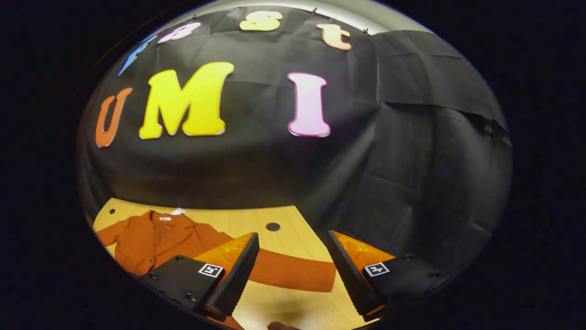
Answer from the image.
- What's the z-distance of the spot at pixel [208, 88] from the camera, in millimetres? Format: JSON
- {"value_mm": 370}
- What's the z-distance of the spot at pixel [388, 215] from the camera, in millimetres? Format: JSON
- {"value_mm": 547}
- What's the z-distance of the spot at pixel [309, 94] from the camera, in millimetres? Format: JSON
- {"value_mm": 510}
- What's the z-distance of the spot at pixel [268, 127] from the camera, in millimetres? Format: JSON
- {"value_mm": 497}
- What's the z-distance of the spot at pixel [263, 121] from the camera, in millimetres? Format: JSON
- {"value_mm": 485}
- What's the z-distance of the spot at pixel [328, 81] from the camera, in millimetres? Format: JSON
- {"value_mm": 523}
